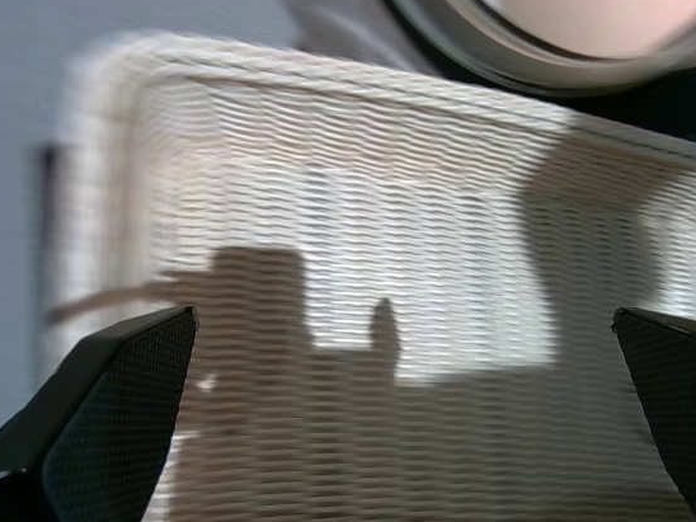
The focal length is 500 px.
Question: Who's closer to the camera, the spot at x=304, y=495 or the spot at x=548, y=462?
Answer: The spot at x=304, y=495

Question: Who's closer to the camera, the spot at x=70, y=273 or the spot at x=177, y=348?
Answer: The spot at x=177, y=348

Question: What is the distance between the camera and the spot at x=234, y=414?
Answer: 233 mm

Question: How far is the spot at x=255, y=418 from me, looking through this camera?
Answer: 236 mm

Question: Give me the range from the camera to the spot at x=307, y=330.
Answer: 251 mm

